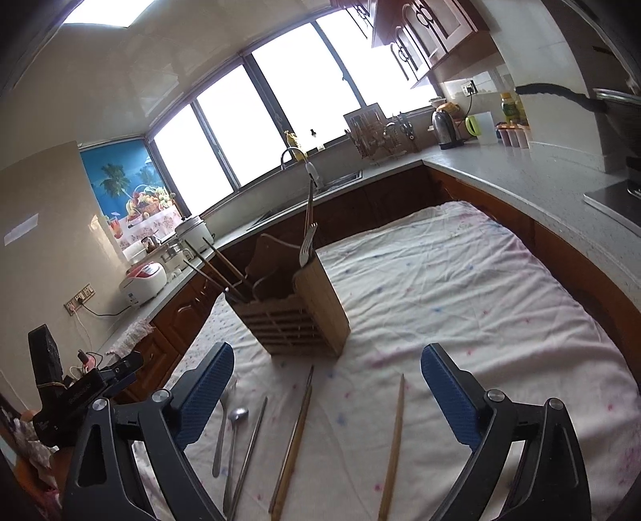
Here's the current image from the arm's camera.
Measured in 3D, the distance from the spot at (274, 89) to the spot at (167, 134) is 138.3 cm.
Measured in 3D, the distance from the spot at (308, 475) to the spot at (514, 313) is 29.6 cm.
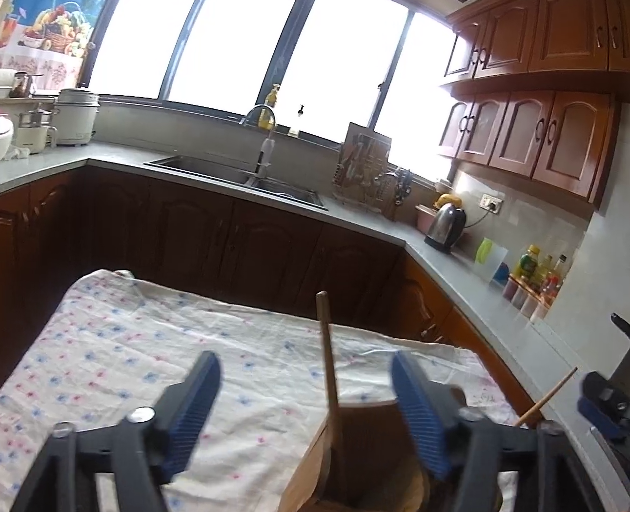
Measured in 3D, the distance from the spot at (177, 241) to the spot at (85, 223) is 48.9 cm.
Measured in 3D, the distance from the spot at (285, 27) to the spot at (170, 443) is 235.2 cm.
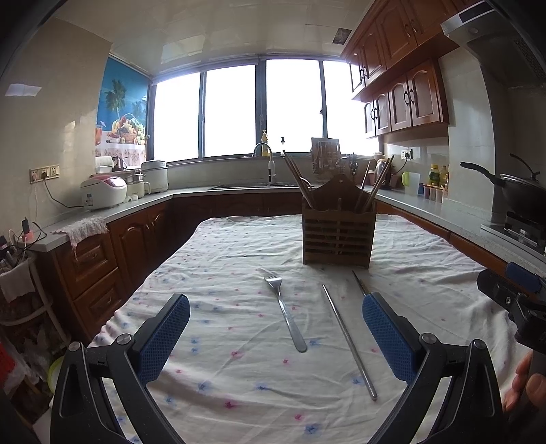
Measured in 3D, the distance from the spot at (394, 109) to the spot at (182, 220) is 202.0 cm.
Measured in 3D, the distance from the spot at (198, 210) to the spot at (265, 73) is 193.3 cm.
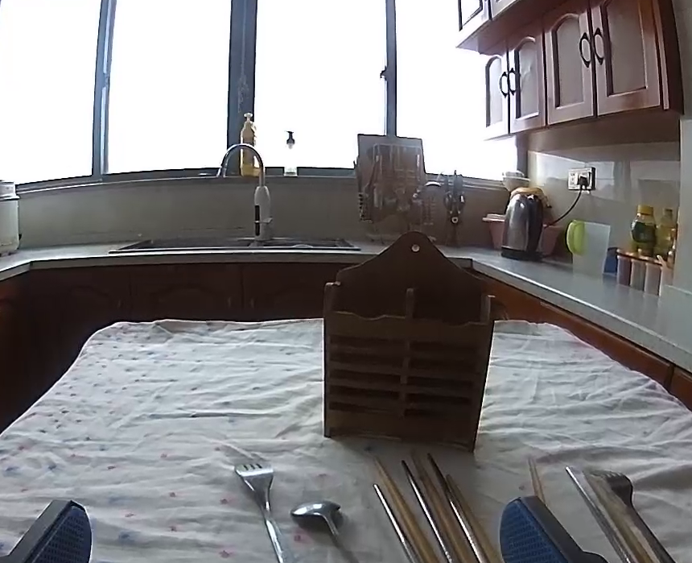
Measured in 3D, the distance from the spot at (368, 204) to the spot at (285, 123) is 67.5 cm.
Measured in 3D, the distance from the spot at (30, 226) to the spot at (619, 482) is 252.3 cm.
